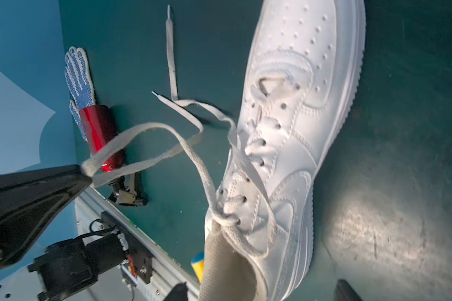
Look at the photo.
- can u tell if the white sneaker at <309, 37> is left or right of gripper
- Right.
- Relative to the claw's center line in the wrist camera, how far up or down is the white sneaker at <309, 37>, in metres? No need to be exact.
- 0.08m up.
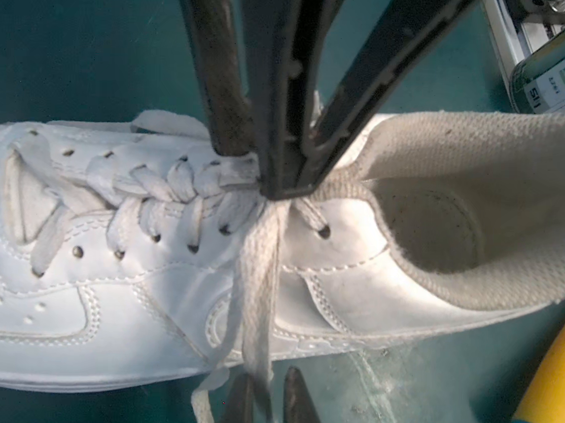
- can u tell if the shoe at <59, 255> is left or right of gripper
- Left.
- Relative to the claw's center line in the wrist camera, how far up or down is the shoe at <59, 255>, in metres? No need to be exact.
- 0.02m up.
